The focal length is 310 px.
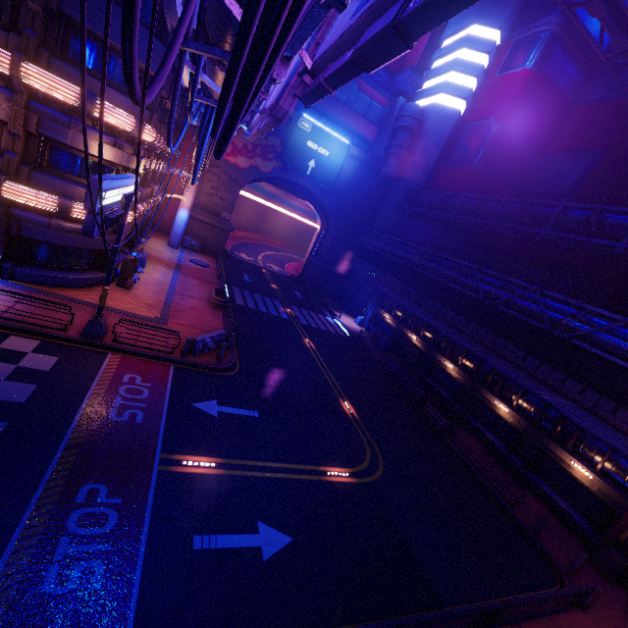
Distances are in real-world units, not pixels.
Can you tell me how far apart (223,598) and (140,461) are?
4.49 metres

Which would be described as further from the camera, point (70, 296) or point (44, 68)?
point (70, 296)

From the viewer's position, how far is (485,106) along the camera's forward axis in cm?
3547

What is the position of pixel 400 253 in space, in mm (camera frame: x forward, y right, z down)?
(32438, 8971, -6234)

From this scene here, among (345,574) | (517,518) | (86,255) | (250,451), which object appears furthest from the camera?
(86,255)

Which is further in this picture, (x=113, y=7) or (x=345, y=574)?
(x=113, y=7)

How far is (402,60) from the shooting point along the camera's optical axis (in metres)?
46.0

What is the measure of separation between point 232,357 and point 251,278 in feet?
66.9

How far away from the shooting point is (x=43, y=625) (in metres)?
5.88

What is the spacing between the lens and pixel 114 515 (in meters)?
8.05

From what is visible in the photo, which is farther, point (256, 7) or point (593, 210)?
point (593, 210)

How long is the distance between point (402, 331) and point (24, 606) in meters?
29.2

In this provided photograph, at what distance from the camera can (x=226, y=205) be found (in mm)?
36844

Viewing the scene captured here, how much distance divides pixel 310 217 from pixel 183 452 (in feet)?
245

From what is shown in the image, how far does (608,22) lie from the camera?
16.3 meters

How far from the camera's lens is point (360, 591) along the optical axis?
8961mm

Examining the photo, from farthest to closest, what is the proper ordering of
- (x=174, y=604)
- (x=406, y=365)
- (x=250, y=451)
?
(x=406, y=365) → (x=250, y=451) → (x=174, y=604)

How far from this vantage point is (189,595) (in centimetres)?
723

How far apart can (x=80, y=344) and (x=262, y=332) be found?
11568mm

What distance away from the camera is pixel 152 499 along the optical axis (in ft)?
28.9

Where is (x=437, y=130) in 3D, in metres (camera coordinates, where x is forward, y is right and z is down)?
(38.84, 15.23, -22.76)

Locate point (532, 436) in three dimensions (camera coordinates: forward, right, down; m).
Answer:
(18.70, 13.00, 7.28)

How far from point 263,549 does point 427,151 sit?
144 ft
